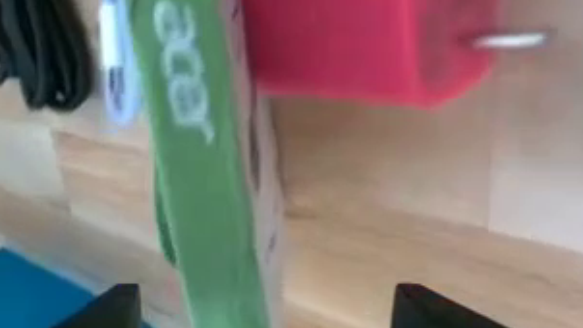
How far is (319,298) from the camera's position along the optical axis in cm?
20.1

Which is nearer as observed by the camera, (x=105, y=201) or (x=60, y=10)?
(x=60, y=10)

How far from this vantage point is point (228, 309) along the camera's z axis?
111mm

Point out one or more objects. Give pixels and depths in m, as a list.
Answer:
- pink charger (369,0): 0.113 m

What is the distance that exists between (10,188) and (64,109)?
0.410 ft

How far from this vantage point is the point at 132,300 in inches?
3.79

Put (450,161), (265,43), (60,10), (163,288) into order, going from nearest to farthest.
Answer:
(265,43), (450,161), (60,10), (163,288)

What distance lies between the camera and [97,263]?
0.30 m

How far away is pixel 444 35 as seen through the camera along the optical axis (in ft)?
0.39

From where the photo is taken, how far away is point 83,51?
0.769ft

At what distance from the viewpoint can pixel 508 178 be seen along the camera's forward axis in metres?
0.15

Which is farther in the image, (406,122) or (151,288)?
(151,288)

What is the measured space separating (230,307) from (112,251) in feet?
0.62

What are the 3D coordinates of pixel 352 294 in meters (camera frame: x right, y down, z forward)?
(0.018, 0.040, 0.191)

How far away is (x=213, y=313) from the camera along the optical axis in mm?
111

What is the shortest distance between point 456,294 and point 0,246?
1.041 feet

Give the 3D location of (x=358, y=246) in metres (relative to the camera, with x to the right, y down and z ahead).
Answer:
(0.019, 0.024, 0.183)

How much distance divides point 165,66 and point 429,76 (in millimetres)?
48
